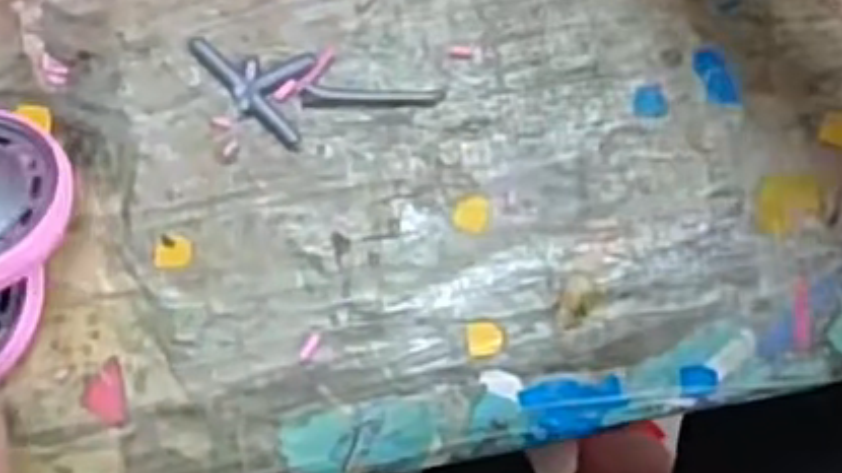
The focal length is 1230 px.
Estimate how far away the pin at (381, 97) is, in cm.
39.4
